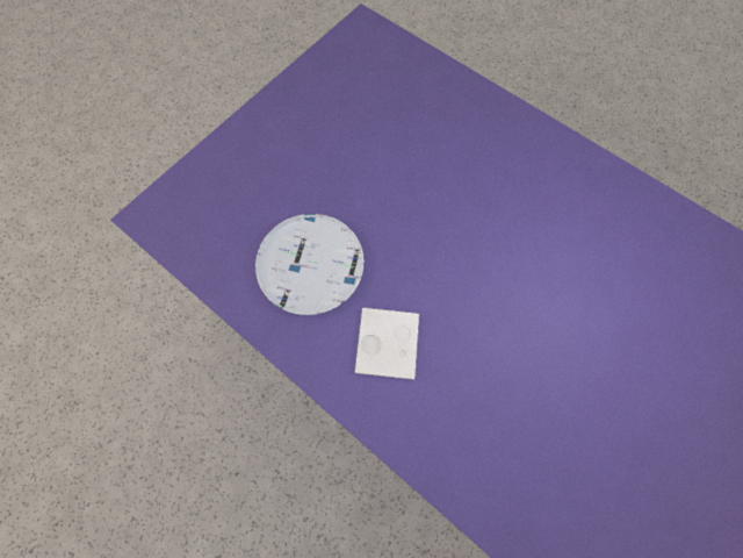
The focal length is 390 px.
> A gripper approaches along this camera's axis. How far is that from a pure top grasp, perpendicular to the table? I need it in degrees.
19
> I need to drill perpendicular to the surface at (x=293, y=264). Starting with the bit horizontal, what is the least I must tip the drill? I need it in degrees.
90
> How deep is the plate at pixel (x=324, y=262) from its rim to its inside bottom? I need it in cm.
1.5
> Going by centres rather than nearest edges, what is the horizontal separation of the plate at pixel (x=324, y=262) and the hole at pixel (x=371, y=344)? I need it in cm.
23.7
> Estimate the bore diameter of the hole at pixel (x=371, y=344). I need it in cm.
4.5
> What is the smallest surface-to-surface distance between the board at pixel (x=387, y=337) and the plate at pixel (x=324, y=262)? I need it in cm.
3.9
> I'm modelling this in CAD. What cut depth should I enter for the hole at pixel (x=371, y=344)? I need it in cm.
1.0
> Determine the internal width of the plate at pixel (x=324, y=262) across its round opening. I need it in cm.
24.3
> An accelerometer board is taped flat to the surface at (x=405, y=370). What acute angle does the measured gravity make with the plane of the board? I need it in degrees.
90
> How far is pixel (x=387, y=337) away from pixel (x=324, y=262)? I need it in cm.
23.1
